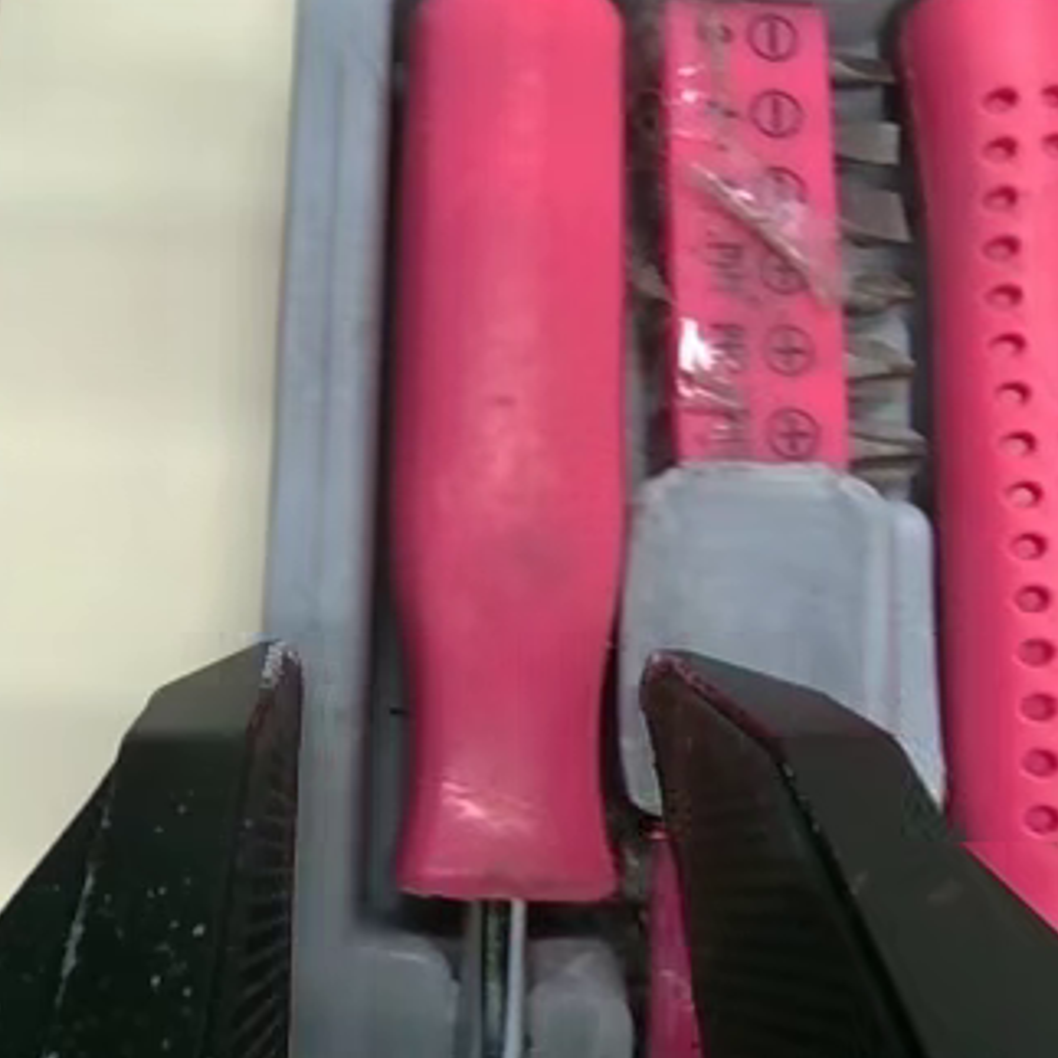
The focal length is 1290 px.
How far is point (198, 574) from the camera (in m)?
0.130
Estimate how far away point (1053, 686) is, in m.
0.109
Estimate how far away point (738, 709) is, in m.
0.085
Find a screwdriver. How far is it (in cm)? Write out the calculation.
Position in the image: (512, 152)
Edges: (404, 660), (604, 660)
Size in pixels = 604 − 404 = 200 px
Real size ≈ 1.7 cm
Distance from the camera = focal length × real size ÷ size in pixels = 1290 × 1.7 ÷ 200 = 11.0 cm
